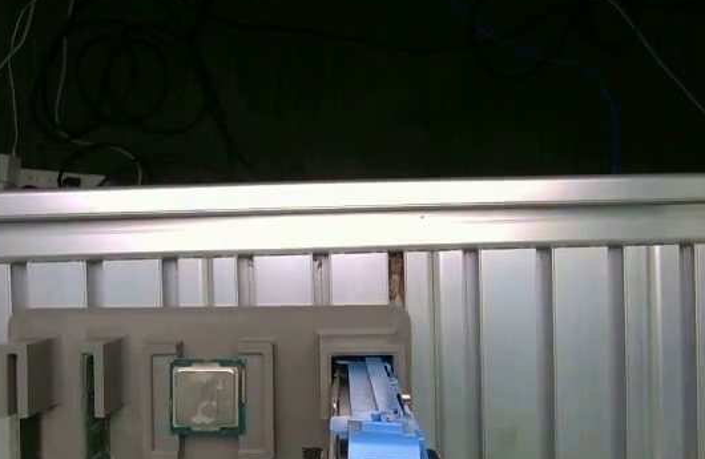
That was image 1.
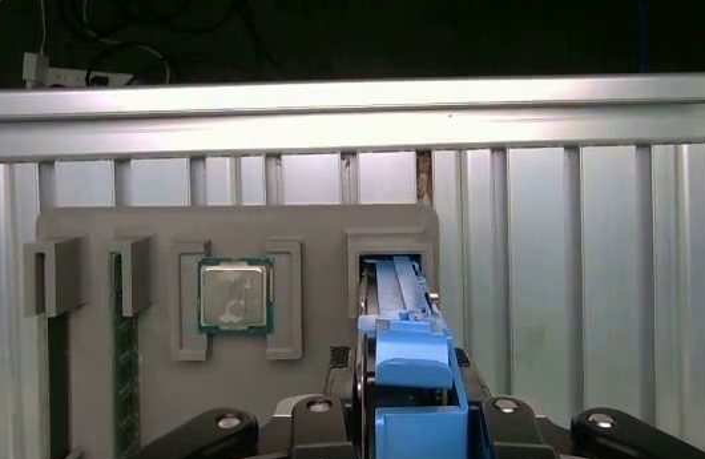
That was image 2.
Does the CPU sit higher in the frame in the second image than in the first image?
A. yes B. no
A
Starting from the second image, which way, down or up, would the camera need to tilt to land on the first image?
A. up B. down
A
